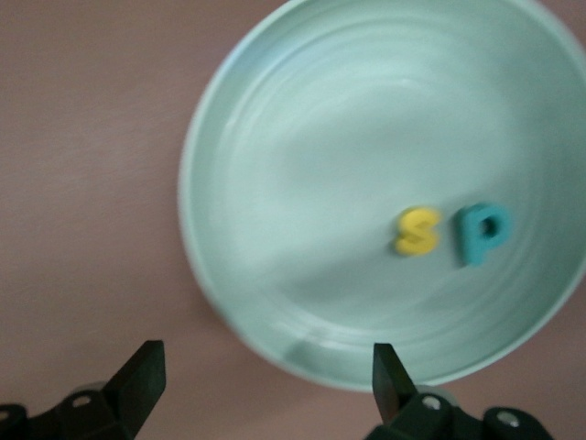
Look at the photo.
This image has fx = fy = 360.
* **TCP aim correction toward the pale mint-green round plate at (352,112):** 4 centimetres right, then 11 centimetres up.
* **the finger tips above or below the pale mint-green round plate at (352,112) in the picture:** Below.
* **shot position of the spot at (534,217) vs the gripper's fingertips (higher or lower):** Higher.
